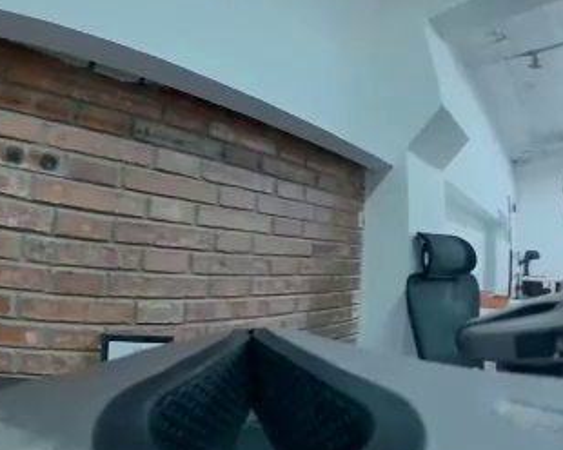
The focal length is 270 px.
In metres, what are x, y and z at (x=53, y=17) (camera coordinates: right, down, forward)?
(-0.382, -0.350, 0.286)

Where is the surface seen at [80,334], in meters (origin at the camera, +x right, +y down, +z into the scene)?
(-0.393, 0.237, 0.453)

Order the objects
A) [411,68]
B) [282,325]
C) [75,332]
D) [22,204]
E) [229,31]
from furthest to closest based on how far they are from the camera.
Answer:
[411,68] > [282,325] > [229,31] > [75,332] > [22,204]

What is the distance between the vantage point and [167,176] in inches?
22.81

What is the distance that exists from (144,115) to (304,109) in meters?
0.411

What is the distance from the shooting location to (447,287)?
92.3cm

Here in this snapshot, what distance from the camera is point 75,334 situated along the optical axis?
1.463 feet

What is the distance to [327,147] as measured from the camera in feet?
2.921

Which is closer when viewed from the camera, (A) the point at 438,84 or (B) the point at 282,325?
(B) the point at 282,325

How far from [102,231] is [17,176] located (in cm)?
20.2

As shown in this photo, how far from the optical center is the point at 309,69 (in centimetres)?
71.0

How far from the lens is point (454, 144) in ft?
3.629

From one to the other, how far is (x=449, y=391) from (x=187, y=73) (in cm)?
59.6

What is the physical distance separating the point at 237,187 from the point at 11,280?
552 millimetres

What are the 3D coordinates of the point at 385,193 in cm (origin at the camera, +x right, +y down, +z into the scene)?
(40.7, -11.7, 104.7)

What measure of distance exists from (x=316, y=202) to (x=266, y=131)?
0.294 m

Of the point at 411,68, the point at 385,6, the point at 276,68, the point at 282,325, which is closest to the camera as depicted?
the point at 276,68

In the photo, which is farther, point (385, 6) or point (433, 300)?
point (385, 6)

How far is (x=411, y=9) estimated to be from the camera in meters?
1.026

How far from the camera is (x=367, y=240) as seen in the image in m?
1.087

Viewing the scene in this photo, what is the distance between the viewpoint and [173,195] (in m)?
0.588

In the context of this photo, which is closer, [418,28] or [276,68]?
[276,68]

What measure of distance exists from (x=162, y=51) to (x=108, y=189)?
0.305m
